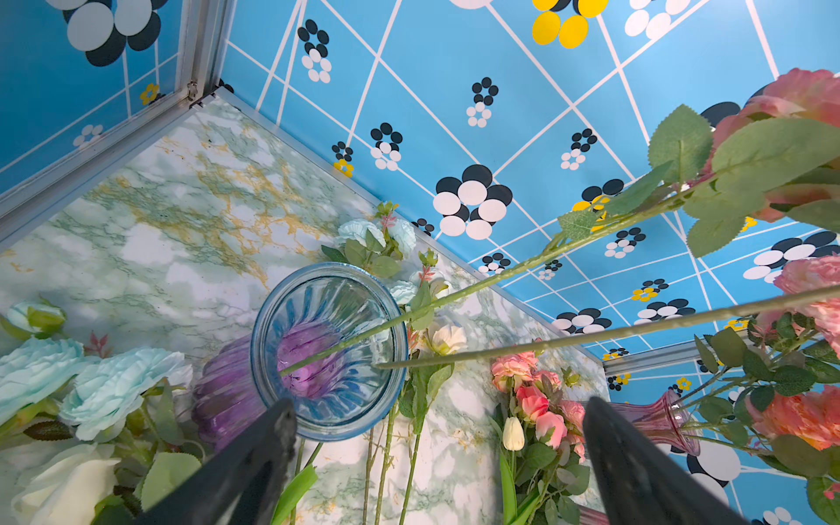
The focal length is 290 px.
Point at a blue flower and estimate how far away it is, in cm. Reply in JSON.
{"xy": [112, 383], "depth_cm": 22.0}
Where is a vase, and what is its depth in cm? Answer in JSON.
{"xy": [330, 301], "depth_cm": 21.5}
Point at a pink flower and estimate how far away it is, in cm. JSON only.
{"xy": [549, 421], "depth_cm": 50.4}
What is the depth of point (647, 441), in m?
0.074
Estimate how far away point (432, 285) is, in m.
0.492
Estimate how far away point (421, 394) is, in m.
0.434
